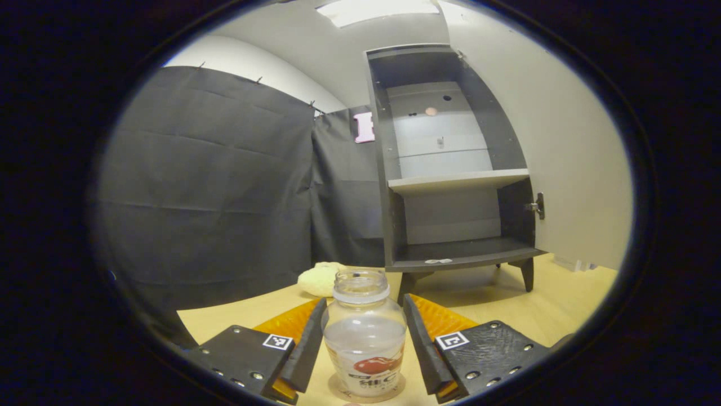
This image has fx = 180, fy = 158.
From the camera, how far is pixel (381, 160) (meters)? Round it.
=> 0.40
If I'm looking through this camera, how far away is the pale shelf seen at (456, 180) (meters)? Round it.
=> 0.35
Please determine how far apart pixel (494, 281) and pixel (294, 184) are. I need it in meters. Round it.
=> 1.19
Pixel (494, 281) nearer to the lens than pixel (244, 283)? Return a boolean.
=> True
